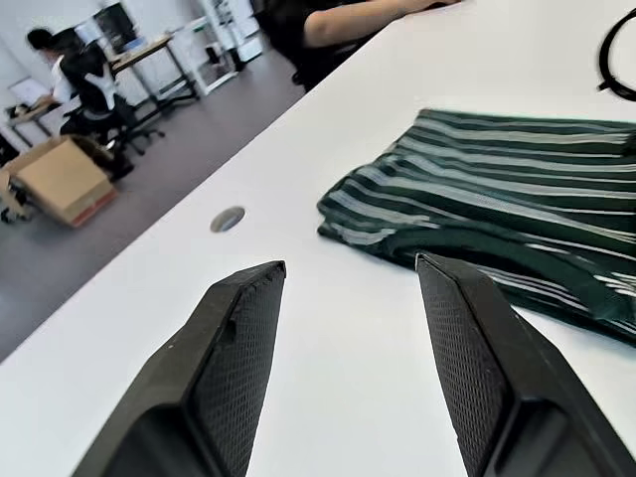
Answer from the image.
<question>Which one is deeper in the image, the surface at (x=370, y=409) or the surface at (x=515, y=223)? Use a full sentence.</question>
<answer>Comparing the surface at (x=370, y=409) and the surface at (x=515, y=223), the more distant object is the surface at (x=515, y=223).</answer>
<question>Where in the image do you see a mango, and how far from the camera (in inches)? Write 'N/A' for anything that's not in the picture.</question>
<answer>N/A</answer>
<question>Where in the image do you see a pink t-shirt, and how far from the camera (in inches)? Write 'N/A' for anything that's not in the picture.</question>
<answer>N/A</answer>
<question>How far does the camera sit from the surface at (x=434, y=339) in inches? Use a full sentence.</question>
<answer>The z-distance from the camera to the surface at (x=434, y=339) is 3.5 inches.</answer>
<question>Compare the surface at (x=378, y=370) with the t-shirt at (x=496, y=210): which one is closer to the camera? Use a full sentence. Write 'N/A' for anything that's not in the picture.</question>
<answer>Between the surface at (x=378, y=370) and the t-shirt at (x=496, y=210), the lens is nearest to the surface at (x=378, y=370).</answer>
